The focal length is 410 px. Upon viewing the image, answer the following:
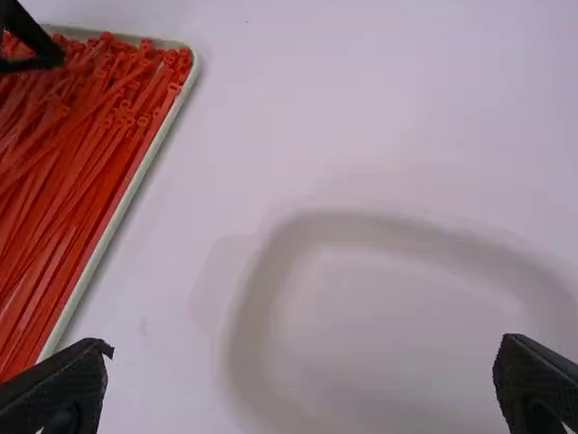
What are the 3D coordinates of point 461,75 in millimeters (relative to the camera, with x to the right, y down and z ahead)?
(138, -114, 319)

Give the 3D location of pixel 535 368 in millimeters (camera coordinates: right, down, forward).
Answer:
(48, 30, 78)

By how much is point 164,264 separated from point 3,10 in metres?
0.198

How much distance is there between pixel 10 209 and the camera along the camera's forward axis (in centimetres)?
32.5

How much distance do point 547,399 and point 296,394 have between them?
0.190m

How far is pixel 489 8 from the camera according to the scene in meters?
0.343

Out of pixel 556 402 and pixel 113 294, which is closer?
pixel 556 402

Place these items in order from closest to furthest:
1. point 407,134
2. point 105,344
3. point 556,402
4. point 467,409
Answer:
point 556,402 → point 467,409 → point 105,344 → point 407,134

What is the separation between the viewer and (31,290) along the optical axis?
0.296 meters

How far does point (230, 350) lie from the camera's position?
240mm

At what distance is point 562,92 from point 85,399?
351mm

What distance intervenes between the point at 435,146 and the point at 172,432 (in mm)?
262

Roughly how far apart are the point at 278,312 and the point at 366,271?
6.3cm

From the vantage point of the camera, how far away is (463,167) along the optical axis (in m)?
0.286

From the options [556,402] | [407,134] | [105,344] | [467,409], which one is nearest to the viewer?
[556,402]

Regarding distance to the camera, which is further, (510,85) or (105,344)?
(510,85)

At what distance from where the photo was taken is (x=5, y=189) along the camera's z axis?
0.334m

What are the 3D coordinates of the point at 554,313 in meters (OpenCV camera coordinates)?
(0.147, 0.053, 0.220)

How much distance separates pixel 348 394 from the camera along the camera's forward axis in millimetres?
239

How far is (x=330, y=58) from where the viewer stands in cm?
35.1

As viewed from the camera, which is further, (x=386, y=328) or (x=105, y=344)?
(x=105, y=344)

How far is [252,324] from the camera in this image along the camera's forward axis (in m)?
0.254

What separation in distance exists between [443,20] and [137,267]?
32.7cm
